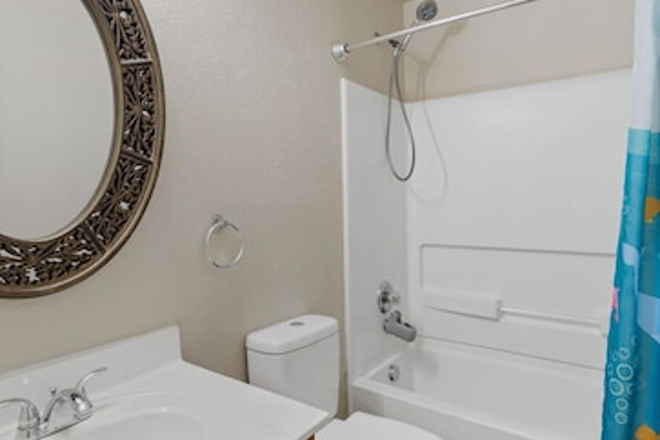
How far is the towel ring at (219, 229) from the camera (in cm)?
141.3
